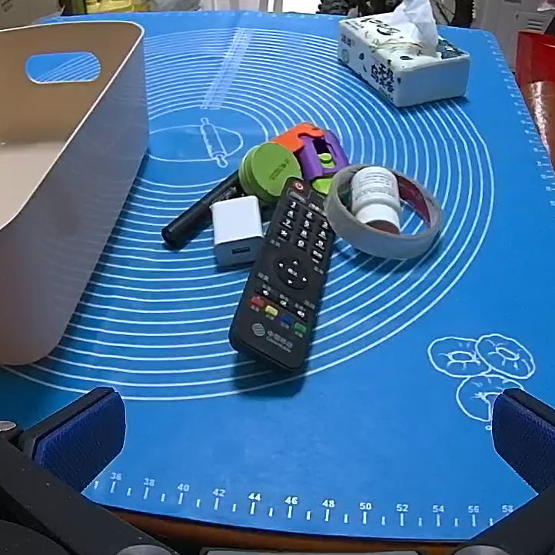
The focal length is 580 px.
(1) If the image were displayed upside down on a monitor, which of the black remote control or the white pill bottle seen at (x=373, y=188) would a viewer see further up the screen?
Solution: the black remote control
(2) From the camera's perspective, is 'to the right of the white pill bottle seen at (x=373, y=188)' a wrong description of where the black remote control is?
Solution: yes
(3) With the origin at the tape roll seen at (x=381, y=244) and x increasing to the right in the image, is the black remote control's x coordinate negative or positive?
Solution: negative
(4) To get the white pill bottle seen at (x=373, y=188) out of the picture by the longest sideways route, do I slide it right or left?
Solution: left
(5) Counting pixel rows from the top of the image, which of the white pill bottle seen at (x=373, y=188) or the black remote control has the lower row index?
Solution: the white pill bottle
